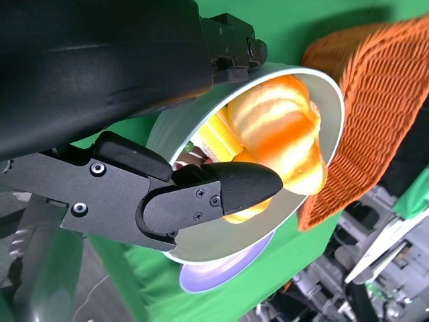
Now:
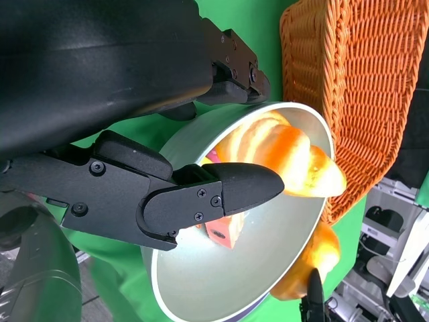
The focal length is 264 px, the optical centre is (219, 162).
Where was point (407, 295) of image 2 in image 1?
[363, 283]
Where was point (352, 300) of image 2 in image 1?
[314, 277]
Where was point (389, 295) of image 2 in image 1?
[347, 281]
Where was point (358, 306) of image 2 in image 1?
[318, 283]
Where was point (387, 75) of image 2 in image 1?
[388, 111]
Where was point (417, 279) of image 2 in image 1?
[376, 270]
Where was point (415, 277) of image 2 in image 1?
[375, 268]
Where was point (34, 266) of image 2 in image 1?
[45, 214]
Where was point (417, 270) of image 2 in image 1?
[379, 263]
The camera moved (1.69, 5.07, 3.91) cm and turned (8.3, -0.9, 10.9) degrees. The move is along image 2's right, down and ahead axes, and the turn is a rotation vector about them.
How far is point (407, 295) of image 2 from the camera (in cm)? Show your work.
In image 1: (363, 283)
Lens distortion: small
With the camera's turn undone = (363, 283) rotated by (-8.3, 0.9, -10.9) degrees = (405, 301)
Disparity in y = 301 - 295 = 6 px, too small to triangulate
Depth ≈ 171.3 cm
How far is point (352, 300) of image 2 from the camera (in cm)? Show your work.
In image 1: (314, 277)
Lens distortion: small
With the camera's turn undone = (314, 277) rotated by (-8.3, 0.9, -10.9) degrees = (351, 304)
Disparity in y = 304 - 300 = 4 px, too small to triangulate
Depth ≈ 305.1 cm
